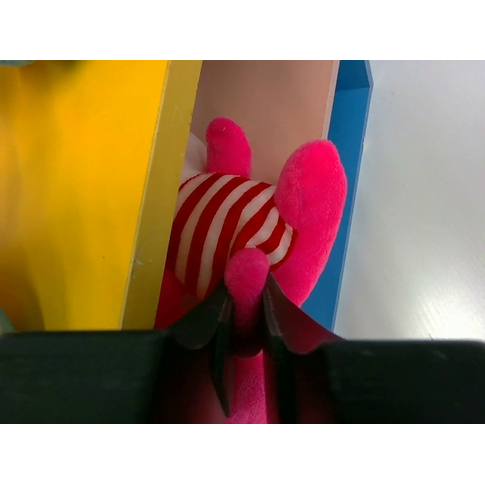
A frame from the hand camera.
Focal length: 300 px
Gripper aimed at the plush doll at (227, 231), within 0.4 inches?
no
